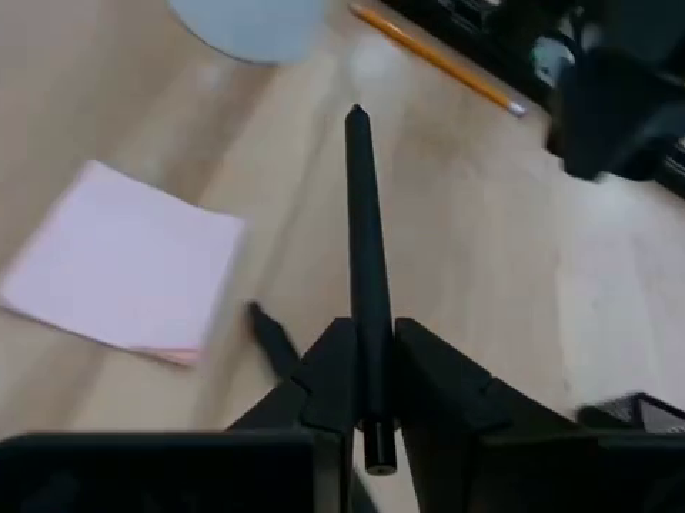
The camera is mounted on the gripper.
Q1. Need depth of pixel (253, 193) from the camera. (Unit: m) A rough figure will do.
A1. 0.24 meters

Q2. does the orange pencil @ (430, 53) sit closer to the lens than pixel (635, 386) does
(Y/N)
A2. N

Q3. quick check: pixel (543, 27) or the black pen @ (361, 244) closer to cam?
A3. the black pen @ (361, 244)

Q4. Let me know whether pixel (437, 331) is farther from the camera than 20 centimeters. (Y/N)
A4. Y

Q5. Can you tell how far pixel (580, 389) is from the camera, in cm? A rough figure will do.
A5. 28 centimeters

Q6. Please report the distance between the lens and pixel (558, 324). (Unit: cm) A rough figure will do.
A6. 30 centimeters

